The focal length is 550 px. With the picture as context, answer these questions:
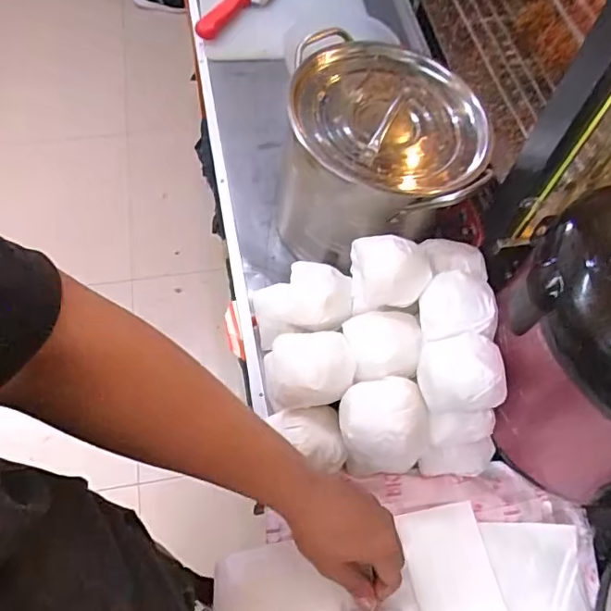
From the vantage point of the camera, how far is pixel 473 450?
55.2 cm

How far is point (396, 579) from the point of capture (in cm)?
48.2

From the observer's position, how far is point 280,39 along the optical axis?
0.84 meters

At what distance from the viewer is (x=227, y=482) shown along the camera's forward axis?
41.7 centimetres

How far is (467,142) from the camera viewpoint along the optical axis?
60.1 centimetres

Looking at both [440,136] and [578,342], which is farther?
[440,136]

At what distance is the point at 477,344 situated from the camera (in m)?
0.51

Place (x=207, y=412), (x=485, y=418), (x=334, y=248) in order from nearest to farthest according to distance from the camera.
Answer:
(x=207, y=412)
(x=485, y=418)
(x=334, y=248)

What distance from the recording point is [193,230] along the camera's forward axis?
5.265 feet

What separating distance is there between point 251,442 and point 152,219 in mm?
1368

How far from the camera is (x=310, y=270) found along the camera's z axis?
57.9 cm

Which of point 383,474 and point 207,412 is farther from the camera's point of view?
point 383,474

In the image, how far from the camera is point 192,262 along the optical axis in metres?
1.60

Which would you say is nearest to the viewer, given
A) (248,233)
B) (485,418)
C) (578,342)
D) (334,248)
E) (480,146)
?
(578,342)

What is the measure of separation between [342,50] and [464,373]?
383 millimetres

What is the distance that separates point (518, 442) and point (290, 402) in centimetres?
24.4

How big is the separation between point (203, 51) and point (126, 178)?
0.99m

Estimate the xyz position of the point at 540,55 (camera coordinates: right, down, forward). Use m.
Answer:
(0.306, -0.327, 0.715)

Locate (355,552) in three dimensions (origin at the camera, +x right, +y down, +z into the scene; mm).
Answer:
(41, 199, 442)

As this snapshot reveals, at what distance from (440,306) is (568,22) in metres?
0.41

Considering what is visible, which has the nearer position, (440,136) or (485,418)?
(485,418)

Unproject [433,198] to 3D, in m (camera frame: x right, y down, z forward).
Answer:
(0.127, -0.106, 0.544)

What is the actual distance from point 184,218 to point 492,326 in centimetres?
125.9
